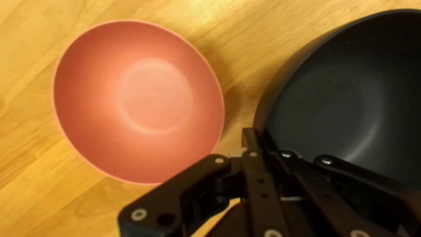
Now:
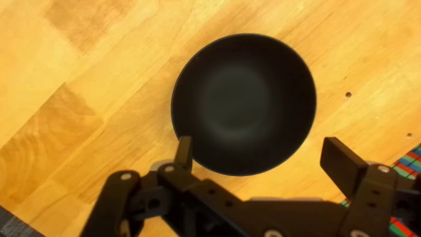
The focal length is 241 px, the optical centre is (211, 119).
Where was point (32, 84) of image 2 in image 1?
out of view
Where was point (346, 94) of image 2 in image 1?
hidden
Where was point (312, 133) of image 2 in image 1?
hidden
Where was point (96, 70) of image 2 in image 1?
out of view
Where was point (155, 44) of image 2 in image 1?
[57, 18]
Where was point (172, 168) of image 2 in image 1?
on the gripper
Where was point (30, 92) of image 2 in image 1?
out of view
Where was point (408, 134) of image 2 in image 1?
hidden
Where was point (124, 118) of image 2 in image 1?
[28, 102]
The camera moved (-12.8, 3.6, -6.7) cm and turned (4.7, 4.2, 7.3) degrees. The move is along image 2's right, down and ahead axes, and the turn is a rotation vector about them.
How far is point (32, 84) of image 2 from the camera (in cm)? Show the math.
In image 1: out of view, so can't triangulate
Depth ~ 33.8 cm
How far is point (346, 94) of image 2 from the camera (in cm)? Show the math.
In image 1: hidden, so can't triangulate
Depth ~ 37.1 cm
